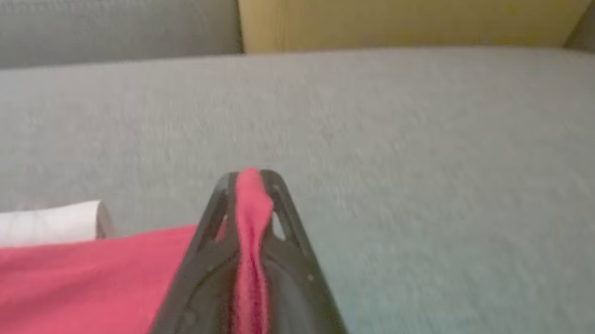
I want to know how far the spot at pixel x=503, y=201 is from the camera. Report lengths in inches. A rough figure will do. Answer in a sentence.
The distance between the lens and the spot at pixel x=503, y=201 is 8 in.
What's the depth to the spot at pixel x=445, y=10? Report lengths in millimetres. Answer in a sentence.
From the viewpoint of this photo, the spot at pixel x=445, y=10 is 361 mm away.
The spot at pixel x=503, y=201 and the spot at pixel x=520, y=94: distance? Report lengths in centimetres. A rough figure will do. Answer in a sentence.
The vector from the spot at pixel x=503, y=201 to the spot at pixel x=520, y=94 has a length of 10 cm.
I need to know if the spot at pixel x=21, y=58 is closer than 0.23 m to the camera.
nope
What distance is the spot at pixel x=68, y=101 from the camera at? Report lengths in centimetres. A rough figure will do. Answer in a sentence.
Looking through the camera, the spot at pixel x=68, y=101 is about 22 cm away.
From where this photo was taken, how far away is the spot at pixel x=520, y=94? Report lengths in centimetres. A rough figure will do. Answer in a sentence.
From the viewpoint of this photo, the spot at pixel x=520, y=94 is 27 cm away.
